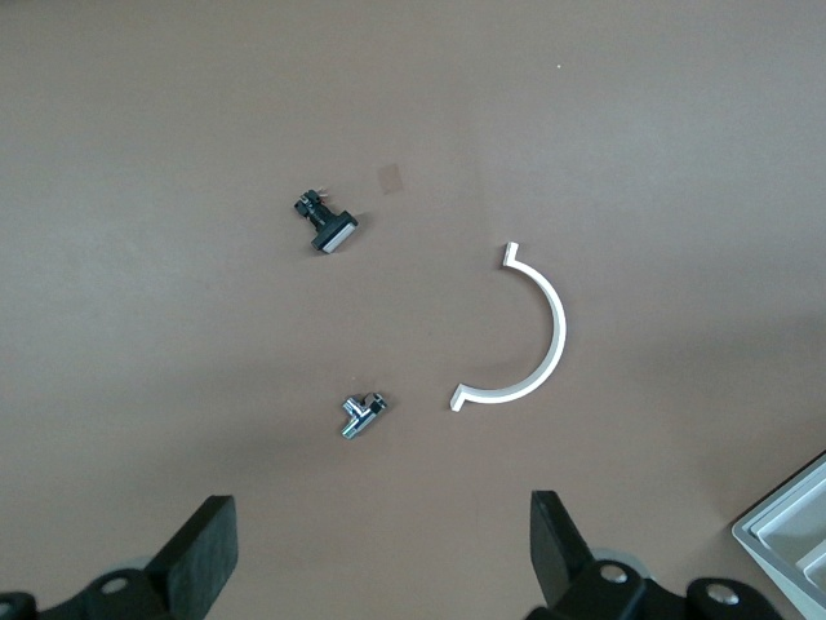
Q: lateral offset of the white curved strip at (534, 380) from the end effector's fingertips. No need to be exact. Write numbers in words. Right by fourteen centimetres
How much reach is still needed along the approach axis to get level with the white curved strip at (534, 380)? No need to be exact. Write numbers in words. Thirty-nine centimetres
